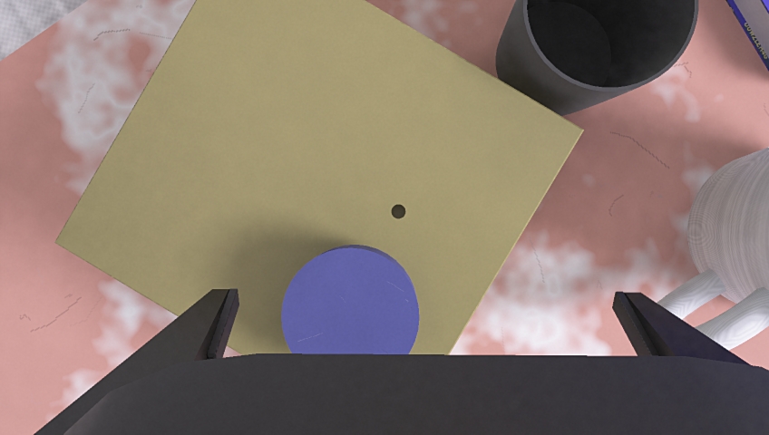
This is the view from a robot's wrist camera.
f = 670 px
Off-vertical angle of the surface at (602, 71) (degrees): 89
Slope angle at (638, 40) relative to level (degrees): 88
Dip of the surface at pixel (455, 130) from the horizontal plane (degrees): 0
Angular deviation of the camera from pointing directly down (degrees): 1
